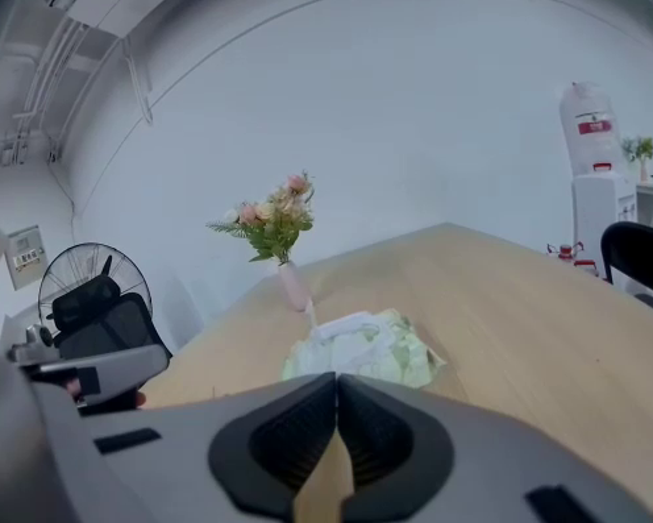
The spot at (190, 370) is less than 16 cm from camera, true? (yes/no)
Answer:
no
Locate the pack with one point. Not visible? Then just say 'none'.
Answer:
(385, 352)
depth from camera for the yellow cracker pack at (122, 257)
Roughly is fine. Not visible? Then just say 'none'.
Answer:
none
